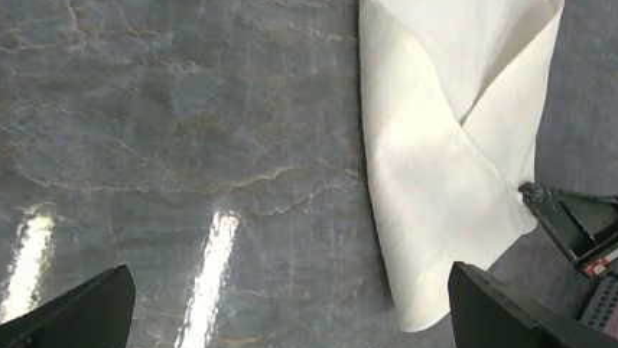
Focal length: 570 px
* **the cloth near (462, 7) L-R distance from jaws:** right by 12.6 cm
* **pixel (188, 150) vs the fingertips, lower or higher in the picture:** higher
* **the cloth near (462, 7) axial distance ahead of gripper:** 29.7 cm
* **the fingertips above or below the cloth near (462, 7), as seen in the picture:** below
